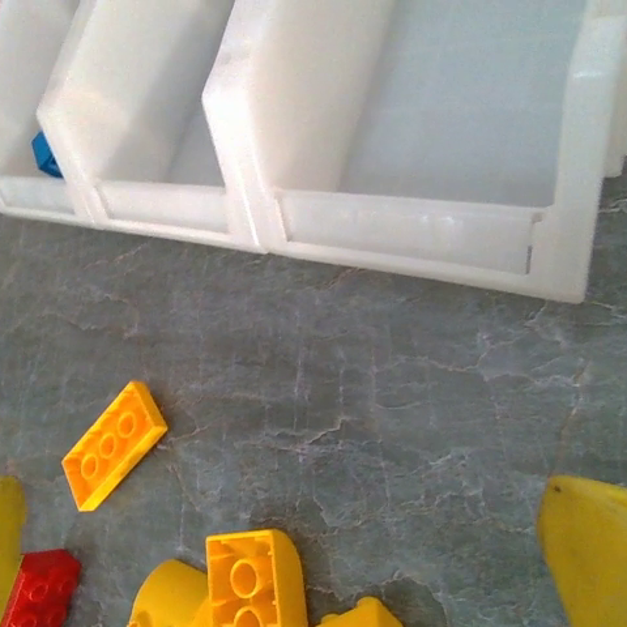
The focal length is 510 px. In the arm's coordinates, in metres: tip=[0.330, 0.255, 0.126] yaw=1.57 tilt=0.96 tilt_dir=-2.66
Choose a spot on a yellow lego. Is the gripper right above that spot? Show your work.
Yellow lego: pixel (132, 425)
Where the gripper would land: (452, 501)
Offset right in the image ≈ -0.157 m
Offset up in the image ≈ 0.038 m
Image right, in the arm's axes = (cos(yaw), sin(yaw)) = (cos(1.57), sin(1.57)) = (0.001, 1.000)
Image up, in the arm's axes = (-sin(yaw), cos(yaw)) = (-1.000, 0.001)
Move = offset right · image right + offset up · image up = -0.157 · (0.001, 1.000) + 0.038 · (-1.000, 0.001) = (-0.038, -0.157) m
New position = tip + move = (0.330, 0.255) + (-0.038, -0.157) = (0.292, 0.098) m
Length of the move = √((-0.038)² + (-0.157)²) = 0.162 m
Lined up (within 0.02 m)? 0.162 ≥ 0.02, so no
